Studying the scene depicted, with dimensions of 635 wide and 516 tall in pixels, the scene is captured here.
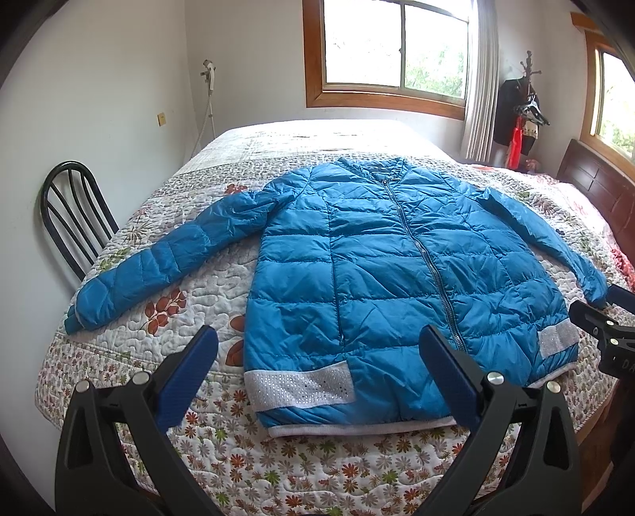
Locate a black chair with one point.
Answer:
(72,214)

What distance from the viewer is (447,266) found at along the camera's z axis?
0.296 meters

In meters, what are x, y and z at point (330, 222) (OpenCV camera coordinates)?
(0.019, -0.060, 0.376)

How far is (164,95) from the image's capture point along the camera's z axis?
3.756ft

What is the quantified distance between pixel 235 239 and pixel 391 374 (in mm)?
299

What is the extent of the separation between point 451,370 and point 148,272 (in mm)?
404

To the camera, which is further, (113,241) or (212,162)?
(212,162)

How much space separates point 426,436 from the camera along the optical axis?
0.171m

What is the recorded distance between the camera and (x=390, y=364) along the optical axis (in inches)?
7.92

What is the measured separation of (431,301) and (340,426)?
0.170 m

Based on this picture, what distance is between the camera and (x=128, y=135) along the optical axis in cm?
92.7

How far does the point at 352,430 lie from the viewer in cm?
17.2

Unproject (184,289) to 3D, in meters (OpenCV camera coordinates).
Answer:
(-0.200, 0.042, 0.323)

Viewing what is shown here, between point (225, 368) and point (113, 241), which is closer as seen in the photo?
point (225, 368)

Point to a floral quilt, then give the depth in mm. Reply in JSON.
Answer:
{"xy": [191, 286], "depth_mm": 327}

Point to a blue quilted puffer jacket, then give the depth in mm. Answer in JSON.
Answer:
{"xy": [377, 270], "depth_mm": 296}

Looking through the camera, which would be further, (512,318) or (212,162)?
(212,162)

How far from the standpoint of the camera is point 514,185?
601 millimetres

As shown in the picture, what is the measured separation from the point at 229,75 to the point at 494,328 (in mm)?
2144

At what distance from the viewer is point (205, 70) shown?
50.90 inches
